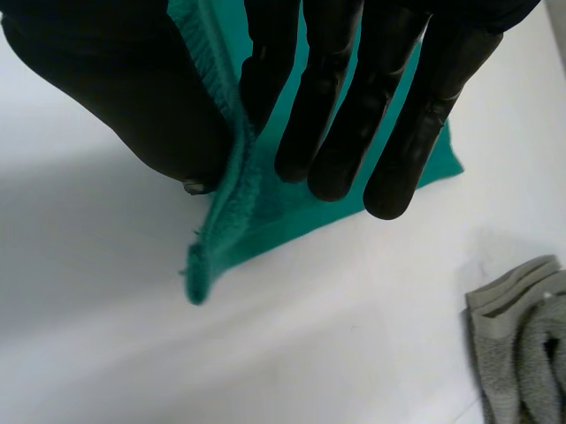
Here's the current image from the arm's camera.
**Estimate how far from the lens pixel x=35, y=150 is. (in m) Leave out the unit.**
0.188

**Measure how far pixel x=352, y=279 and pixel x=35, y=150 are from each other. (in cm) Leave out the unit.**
23.0

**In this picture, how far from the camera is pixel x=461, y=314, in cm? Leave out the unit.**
34.0

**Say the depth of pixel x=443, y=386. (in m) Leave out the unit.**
0.313

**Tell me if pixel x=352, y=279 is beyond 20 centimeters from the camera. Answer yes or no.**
yes

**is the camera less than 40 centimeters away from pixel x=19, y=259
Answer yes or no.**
yes

